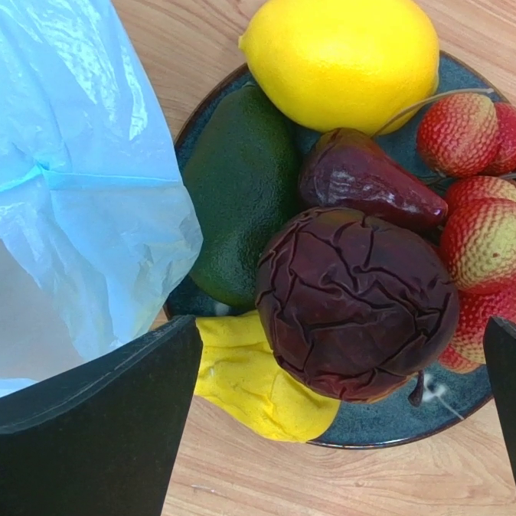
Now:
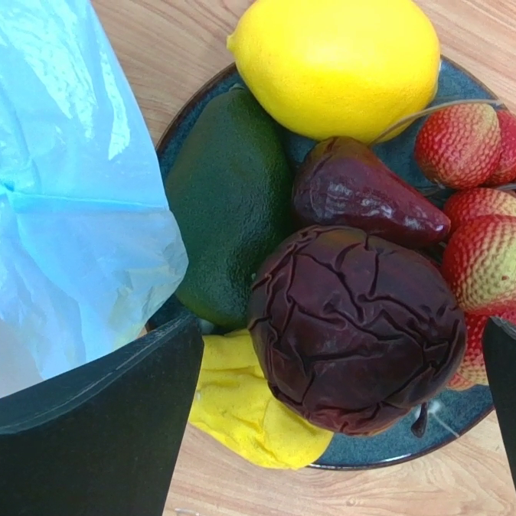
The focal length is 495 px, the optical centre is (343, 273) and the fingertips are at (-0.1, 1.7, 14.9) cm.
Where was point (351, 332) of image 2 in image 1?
[347, 301]
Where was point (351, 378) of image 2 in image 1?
[347, 345]
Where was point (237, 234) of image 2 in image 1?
[247, 219]
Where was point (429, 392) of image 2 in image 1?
[423, 360]
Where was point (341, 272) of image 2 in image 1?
[339, 247]
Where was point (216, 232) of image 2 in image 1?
[227, 217]
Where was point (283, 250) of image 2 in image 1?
[286, 229]
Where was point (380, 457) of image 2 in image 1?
[387, 438]
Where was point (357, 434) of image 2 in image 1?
[356, 401]
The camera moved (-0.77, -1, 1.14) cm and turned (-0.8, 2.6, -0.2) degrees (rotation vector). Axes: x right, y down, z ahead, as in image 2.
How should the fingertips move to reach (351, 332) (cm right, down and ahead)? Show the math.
In image 1: (347, 301)
Lens distortion: small
With the camera's turn undone = (347, 301) rotated by (0.8, -2.6, 0.2) degrees = (324, 294)
Shift in y = 294 - 332 = -38 px
Pixels from centre = 294 - 273 = 21 px
Depth = (focal length * move down - pixels from centre * move ahead) / shift = (495 * (-1) - 21 * 1.14) / (-38) = (-495 - 23.94) / (-38) = -518.94 / (-38) = 13.7 cm
Right of the camera = (x - centre x) * depth / focal length = (351 - 343) * 13.7 / 495 = 0.2 cm
Down from the camera = (y - centre y) * depth / focal length = (332 - 273) * 13.7 / 495 = 1.6 cm
From the fingertips = (right, down, depth) - fingertips = (0.2, 1.6, 13.7) - (-0.1, 1.7, 14.9) = (0.3, -0.1, -1.2) cm
Between the fingers? maybe
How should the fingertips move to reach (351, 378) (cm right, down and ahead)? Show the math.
In image 1: (347, 345)
Lens distortion: small
With the camera's turn undone = (347, 345) rotated by (0.8, -2.6, 0.2) degrees = (324, 338)
Shift in y = 338 - 378 = -40 px
Pixels from centre = 338 - 273 = 65 px
Depth = (focal length * move down - pixels from centre * move ahead) / shift = (495 * (-1) - 65 * 1.14) / (-40) = (-495 - 74.1) / (-40) = -569.1 / (-40) = 14.2 cm
Right of the camera = (x - centre x) * depth / focal length = (351 - 343) * 14.2 / 495 = 0.2 cm
Down from the camera = (y - centre y) * depth / focal length = (378 - 273) * 14.2 / 495 = 3.0 cm
From the fingertips = (right, down, depth) - fingertips = (0.2, 3.0, 14.2) - (-0.1, 1.7, 14.9) = (0.3, 1.3, -0.7) cm
Between the fingers? yes
